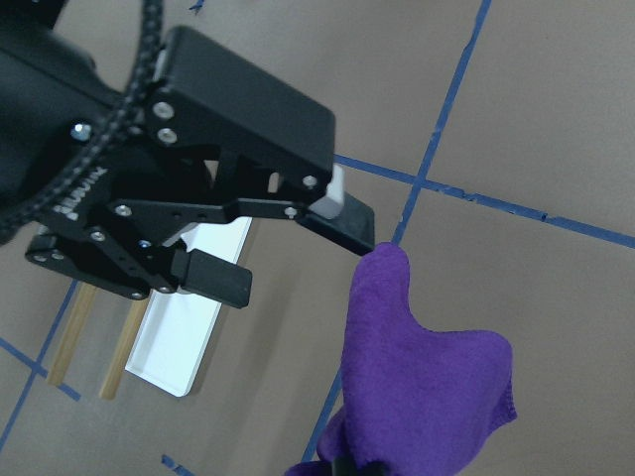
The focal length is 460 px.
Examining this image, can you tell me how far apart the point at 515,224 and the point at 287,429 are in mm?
317

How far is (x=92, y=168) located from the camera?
0.162m

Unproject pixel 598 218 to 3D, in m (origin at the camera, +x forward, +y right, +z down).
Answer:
(0.428, 0.262, -0.017)

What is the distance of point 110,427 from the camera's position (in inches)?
22.39

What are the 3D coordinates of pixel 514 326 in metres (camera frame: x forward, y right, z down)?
(0.433, 0.185, 0.085)

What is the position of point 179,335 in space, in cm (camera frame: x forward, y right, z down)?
(56.0, -17.0, 12.1)

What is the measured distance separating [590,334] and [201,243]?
43.3 centimetres

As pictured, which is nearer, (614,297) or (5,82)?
(5,82)

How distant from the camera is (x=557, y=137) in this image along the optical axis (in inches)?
18.00

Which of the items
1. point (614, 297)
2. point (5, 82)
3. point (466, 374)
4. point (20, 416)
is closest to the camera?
point (5, 82)

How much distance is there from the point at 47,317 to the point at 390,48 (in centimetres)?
58.9

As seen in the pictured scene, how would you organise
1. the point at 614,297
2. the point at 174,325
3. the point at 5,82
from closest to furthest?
the point at 5,82
the point at 614,297
the point at 174,325

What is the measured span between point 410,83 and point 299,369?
0.346 m

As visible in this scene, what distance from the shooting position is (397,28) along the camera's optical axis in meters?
0.550

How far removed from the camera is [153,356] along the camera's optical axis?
22.32 inches

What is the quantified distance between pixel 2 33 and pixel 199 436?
48.2 centimetres

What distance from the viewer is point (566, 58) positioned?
47.1cm

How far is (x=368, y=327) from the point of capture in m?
0.178

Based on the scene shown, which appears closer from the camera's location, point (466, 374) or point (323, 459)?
point (323, 459)

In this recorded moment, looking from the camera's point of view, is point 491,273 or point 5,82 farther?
point 491,273

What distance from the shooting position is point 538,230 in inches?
17.51

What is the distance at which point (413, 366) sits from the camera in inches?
6.87

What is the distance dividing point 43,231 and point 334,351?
0.336 meters
